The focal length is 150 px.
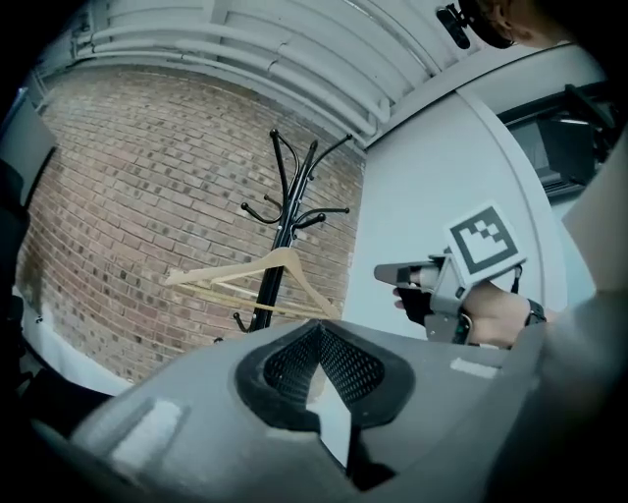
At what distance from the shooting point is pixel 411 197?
30.92 inches

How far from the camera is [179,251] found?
557 mm

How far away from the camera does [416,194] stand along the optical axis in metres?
0.760

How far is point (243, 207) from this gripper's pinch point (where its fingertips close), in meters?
0.372

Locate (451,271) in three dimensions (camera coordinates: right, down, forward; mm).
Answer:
(124, 21, 106)

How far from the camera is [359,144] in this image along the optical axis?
130.1cm

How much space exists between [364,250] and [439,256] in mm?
909

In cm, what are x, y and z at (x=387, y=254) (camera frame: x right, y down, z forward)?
(42.3, 3.6, 83.2)

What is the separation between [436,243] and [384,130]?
47.38 inches

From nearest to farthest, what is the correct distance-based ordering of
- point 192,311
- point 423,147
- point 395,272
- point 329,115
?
point 395,272 → point 192,311 → point 423,147 → point 329,115

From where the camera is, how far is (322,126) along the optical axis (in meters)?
1.116

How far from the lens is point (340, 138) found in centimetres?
120.2

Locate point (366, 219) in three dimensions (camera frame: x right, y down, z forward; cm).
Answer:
(38.5, -22.5, 108.7)

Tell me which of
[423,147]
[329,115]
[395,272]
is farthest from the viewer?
[329,115]

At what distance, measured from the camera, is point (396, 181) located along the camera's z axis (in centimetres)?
92.5

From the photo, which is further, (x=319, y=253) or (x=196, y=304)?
(x=319, y=253)

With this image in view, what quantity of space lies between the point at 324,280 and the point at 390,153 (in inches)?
46.66

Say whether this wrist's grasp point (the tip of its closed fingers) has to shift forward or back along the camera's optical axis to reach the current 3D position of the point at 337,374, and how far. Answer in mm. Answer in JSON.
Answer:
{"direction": "back", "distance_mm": 29}

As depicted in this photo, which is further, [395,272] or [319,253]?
[319,253]

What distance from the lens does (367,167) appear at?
129.6cm

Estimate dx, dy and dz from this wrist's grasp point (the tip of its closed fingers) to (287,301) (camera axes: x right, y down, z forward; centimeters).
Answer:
(-16.8, 24.3, 69.2)

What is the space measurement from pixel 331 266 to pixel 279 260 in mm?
662

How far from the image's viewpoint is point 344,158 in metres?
1.193

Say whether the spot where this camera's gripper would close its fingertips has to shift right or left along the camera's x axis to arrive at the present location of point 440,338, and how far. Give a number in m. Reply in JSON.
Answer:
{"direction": "right", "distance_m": 0.120}

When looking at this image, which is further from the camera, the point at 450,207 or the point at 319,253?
the point at 319,253

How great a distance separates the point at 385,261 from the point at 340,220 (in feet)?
1.434

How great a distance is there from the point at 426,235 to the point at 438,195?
0.232 meters
